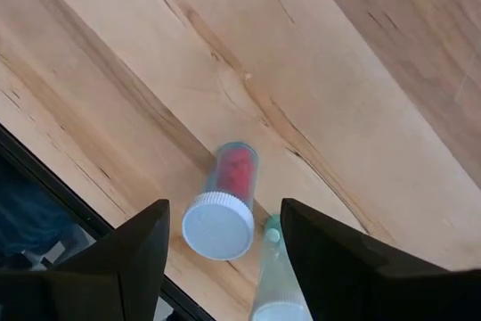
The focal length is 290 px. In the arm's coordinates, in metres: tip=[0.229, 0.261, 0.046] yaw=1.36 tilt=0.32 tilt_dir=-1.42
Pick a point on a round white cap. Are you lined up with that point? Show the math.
Round white cap: at (218, 218)
Where the gripper would land: (232, 204)
Error right in the image ≈ -0.006 m
Error up in the image ≈ -0.006 m
Image right, in the arm's axes = (cos(yaw), sin(yaw)) = (cos(1.36), sin(1.36)) = (0.209, 0.978)
Image up, in the arm's axes = (-sin(yaw), cos(yaw)) = (-0.978, 0.209)
Move = error right * image right + error up * image up = -0.006 * (0.209, 0.978) + (-0.006) * (-0.978, 0.209) = (0.005, -0.007) m
Target = tip + move = (0.229, 0.261) + (0.005, -0.007) = (0.234, 0.254) m
Length of the move = sqrt(0.005^2 + (-0.007)^2) = 0.009 m
Lined up (within 0.02 m)? 0.009 < 0.02, so yes
